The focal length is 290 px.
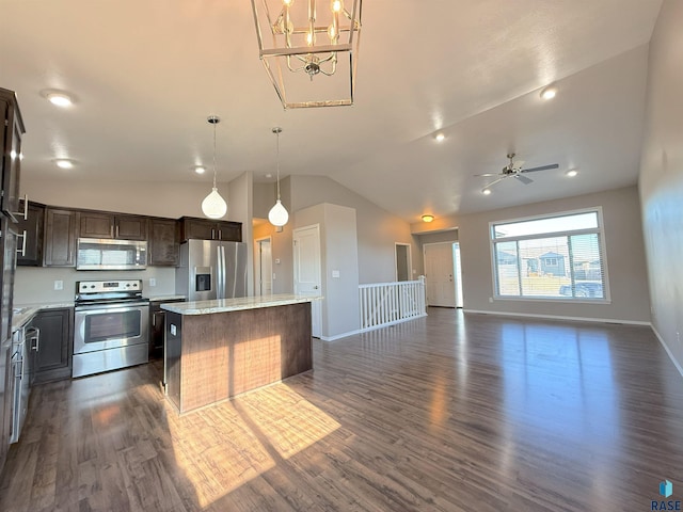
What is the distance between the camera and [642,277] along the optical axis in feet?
18.5

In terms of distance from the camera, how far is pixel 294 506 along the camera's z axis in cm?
151

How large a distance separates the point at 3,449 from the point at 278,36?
3.40 metres

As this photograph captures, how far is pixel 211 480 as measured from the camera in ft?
5.61

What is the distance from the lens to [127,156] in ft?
12.2

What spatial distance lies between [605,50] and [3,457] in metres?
5.76

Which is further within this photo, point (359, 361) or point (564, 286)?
point (564, 286)

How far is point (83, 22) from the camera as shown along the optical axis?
1.85 m

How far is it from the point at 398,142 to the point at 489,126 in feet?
4.33

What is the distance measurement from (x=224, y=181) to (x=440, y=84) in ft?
13.8

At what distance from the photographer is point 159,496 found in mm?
1588

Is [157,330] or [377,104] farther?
[157,330]

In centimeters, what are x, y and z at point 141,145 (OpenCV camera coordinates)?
(-242, -134, 350)

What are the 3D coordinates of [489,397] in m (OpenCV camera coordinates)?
(1.39, 1.33, 2.72)

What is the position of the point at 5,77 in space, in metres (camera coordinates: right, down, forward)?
(-2.52, -1.34, 2.17)

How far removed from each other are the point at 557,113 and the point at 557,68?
1187 millimetres

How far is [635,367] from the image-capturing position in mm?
3379

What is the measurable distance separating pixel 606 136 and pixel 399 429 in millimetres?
5182

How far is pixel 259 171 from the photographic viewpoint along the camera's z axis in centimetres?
519

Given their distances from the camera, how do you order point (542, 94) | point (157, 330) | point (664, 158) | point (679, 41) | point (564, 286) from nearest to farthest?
point (679, 41), point (664, 158), point (542, 94), point (157, 330), point (564, 286)

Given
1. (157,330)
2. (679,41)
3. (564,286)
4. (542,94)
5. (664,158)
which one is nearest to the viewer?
(679,41)

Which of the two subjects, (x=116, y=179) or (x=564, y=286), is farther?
(x=564, y=286)

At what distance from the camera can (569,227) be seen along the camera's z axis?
6.50m
